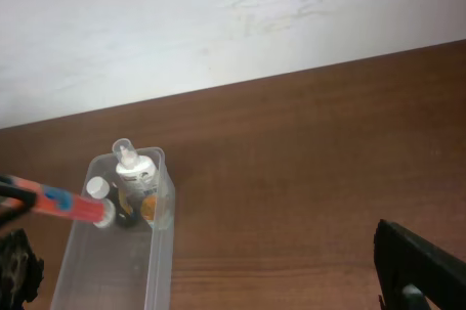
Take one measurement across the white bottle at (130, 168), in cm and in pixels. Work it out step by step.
True size ≈ 5.8 cm
Endpoints: (119, 175), (151, 158)
Apparent size = √((151 − 119)² + (175 − 158)²) = 36 px
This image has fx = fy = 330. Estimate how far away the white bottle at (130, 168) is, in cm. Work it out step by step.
Depth = focal length × true size / apparent size = 330 × 5.8 / 36 = 53.2 cm
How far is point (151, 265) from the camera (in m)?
0.43
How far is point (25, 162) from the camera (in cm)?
76.0
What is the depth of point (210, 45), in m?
0.67
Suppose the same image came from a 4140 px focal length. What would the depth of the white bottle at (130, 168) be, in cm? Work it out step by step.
Depth = focal length × true size / apparent size = 4140 × 5.8 / 36 = 667.0 cm
